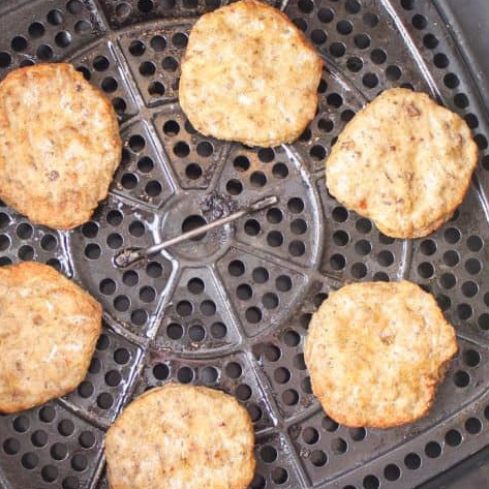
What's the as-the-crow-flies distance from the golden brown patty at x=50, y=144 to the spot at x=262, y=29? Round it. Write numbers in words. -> Four inches.
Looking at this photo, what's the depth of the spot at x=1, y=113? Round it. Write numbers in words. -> Sixteen inches.
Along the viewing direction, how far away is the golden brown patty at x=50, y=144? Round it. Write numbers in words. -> Sixteen inches.
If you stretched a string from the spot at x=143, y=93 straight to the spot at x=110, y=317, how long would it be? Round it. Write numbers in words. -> Three inches.
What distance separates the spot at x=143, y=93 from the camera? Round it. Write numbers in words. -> Sixteen inches.
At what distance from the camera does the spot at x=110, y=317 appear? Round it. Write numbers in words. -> Sixteen inches.
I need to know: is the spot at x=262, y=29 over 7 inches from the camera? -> Yep.
